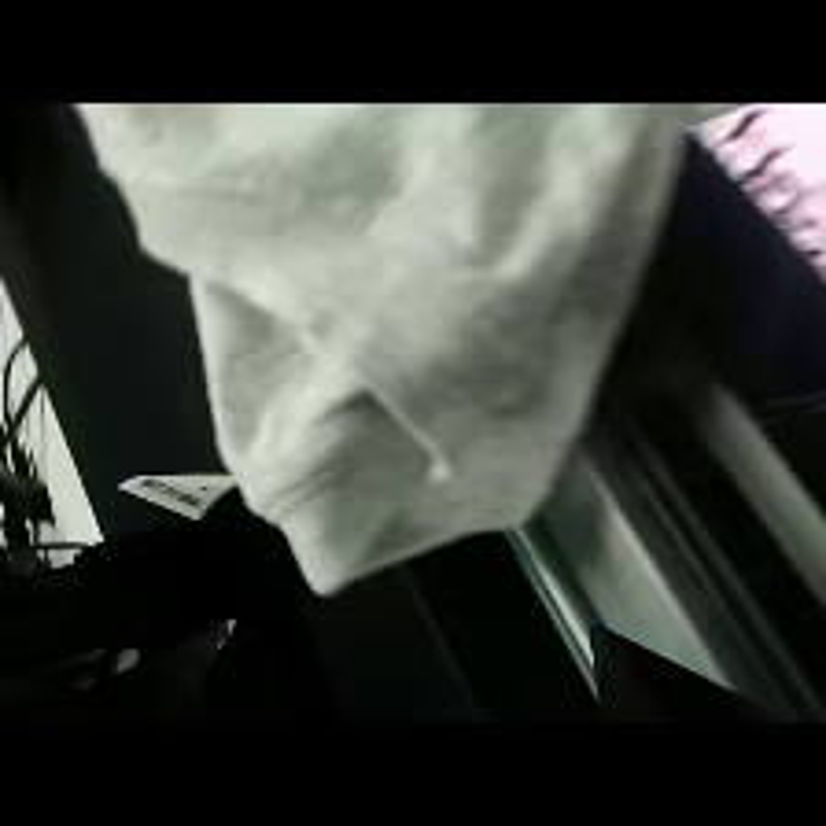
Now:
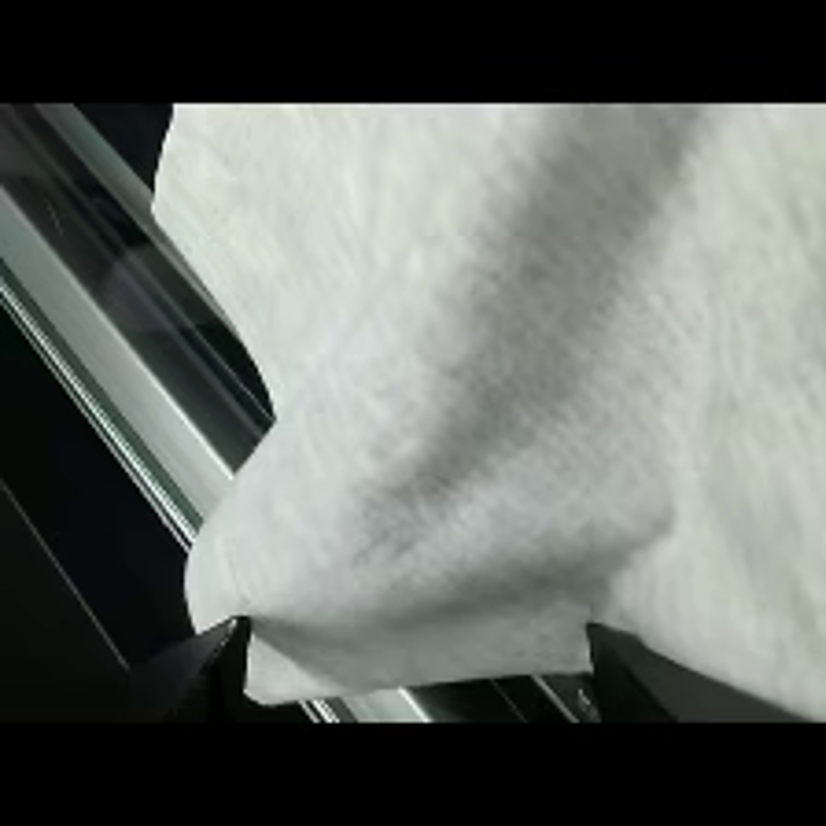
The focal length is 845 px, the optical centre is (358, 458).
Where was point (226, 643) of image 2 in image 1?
on the gripper
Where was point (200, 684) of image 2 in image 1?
on the gripper
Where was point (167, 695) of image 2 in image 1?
on the gripper
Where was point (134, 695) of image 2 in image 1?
on the gripper
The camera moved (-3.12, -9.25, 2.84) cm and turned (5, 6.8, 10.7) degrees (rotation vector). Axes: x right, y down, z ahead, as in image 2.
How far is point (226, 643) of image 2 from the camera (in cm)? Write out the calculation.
In image 1: it moves with the camera, so can't triangulate
Estimated depth ≈ 17.7 cm
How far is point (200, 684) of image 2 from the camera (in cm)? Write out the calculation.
In image 1: it moves with the camera, so can't triangulate
Estimated depth ≈ 16.2 cm
